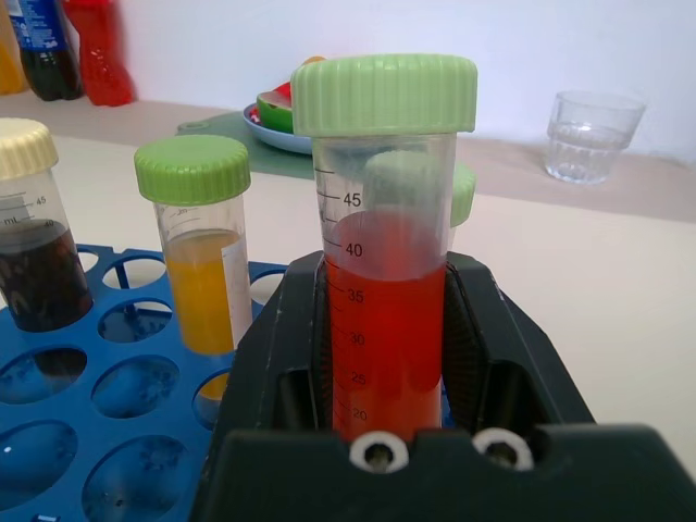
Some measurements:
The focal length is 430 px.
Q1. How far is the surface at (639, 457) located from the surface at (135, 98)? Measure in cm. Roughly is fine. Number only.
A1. 77

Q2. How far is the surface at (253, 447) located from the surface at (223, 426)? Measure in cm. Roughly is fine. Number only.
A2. 1

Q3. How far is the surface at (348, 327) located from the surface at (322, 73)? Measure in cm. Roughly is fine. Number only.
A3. 5

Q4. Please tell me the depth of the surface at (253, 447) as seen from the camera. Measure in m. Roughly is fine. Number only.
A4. 0.06

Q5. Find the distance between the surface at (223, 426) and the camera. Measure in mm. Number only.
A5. 66

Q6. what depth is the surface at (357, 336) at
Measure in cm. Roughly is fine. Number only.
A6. 8

